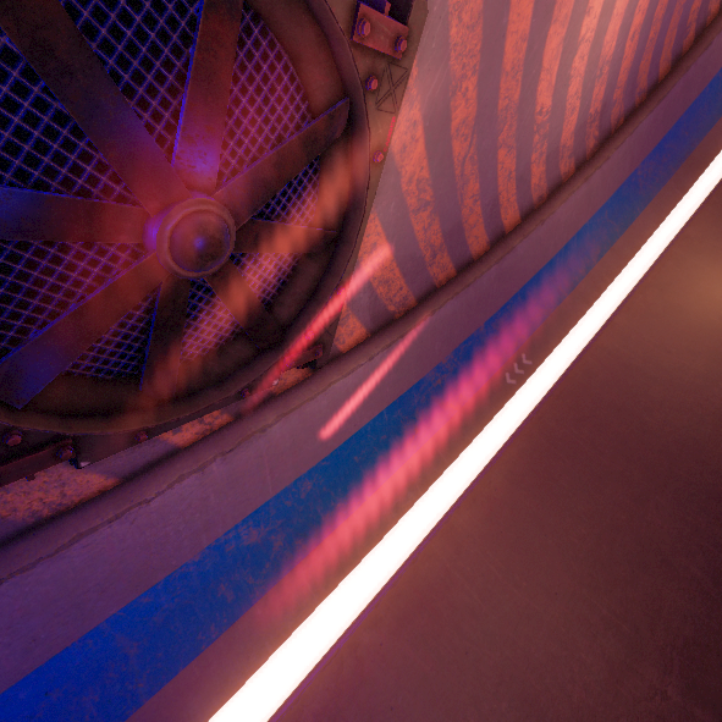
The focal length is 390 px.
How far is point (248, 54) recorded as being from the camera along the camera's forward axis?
3.93m

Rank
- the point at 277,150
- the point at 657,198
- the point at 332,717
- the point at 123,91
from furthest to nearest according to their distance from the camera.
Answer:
the point at 657,198, the point at 332,717, the point at 277,150, the point at 123,91

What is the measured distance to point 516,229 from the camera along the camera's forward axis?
41.9 feet

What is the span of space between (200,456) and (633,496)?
11.1 meters

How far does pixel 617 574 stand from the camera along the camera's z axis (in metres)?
9.61

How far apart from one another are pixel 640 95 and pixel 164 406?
64.2ft

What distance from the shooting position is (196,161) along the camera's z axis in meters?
3.91

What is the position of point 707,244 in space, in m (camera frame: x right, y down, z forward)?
(13.55, -4.56, 15.63)

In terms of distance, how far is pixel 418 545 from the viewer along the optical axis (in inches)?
388

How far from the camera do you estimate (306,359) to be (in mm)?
6792

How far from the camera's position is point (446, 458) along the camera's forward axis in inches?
424

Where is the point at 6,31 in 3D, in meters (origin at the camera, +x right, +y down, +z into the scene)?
(-2.23, -2.07, 2.36)

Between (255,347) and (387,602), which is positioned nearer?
(255,347)

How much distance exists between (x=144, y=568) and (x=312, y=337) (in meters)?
4.64

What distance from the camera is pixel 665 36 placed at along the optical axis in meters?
14.0

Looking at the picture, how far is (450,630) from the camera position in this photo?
8415 mm

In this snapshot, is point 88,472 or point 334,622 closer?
point 88,472

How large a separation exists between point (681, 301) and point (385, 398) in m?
12.5

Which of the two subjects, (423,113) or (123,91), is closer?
(123,91)

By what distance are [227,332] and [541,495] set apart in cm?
934

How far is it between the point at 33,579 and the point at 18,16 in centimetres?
621

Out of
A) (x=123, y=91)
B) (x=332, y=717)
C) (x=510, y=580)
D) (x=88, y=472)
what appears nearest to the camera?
(x=123, y=91)

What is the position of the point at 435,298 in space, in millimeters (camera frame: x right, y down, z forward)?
(2037, -1727, 10818)
